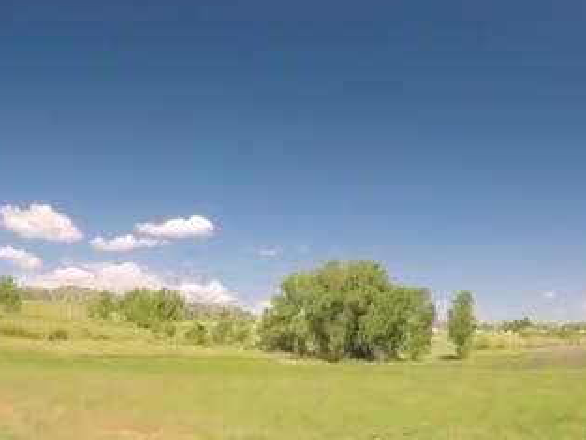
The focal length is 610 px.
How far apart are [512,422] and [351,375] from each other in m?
28.9

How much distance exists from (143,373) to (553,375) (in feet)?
109

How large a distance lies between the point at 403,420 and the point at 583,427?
7.74m

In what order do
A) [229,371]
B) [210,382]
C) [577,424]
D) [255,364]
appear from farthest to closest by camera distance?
1. [255,364]
2. [229,371]
3. [210,382]
4. [577,424]

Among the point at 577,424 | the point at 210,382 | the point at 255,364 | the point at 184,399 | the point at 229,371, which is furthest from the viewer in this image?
the point at 255,364

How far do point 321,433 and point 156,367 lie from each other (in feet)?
123

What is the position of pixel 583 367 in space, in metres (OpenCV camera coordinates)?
(27.97, 14.32, 57.15)

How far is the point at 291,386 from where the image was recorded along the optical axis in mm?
42864

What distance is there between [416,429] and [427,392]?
1520 cm

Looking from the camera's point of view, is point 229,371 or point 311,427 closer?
point 311,427

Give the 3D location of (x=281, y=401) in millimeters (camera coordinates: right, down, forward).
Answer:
(-620, 10391, 34227)

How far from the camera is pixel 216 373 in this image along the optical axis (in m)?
53.3

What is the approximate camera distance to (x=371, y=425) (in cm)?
2567

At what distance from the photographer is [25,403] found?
29184 millimetres

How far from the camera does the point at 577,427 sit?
22426 millimetres

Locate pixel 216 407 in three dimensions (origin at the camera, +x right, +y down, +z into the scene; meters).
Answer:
(-4.01, 9.87, 31.64)

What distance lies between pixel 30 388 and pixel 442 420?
23.4 metres

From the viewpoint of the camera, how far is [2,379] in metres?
38.3

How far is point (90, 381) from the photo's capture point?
41420mm

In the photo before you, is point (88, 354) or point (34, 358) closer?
point (34, 358)

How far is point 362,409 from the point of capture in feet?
102

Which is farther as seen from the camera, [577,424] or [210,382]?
[210,382]

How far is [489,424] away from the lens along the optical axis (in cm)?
2486
